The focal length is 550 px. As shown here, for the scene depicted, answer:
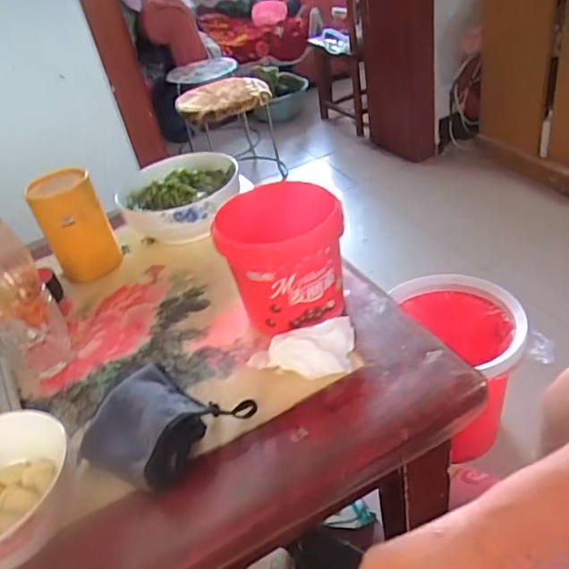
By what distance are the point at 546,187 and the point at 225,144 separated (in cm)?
134.6

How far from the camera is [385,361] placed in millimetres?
533

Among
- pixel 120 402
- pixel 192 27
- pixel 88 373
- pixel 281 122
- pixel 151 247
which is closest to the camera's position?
pixel 120 402

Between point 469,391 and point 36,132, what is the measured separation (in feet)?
4.625

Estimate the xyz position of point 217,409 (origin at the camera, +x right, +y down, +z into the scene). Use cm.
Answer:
(-6.0, 11.3, 49.5)

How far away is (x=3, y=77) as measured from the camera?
136.7 centimetres

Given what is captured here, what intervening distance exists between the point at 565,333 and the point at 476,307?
791 millimetres

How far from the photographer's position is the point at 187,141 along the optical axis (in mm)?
2443

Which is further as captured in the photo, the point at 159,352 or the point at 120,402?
the point at 159,352

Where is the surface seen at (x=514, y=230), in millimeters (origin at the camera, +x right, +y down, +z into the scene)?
(648, -152, 1536)

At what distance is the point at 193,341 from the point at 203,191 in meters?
0.265

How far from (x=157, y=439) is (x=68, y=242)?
0.386 m

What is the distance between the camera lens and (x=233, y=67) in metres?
2.217

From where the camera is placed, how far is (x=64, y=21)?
1.228 m

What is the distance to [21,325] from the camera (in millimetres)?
595

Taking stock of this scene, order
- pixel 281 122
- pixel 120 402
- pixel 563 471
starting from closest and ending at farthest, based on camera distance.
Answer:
1. pixel 563 471
2. pixel 120 402
3. pixel 281 122

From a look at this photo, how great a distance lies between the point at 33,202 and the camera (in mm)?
696

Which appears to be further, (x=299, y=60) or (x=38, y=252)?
(x=299, y=60)

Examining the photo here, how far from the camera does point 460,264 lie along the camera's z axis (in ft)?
5.130

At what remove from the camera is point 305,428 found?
485mm

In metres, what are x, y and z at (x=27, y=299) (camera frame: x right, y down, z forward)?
(-0.280, 0.016, 0.594)

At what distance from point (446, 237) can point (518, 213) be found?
0.208 m

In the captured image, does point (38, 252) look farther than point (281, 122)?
No
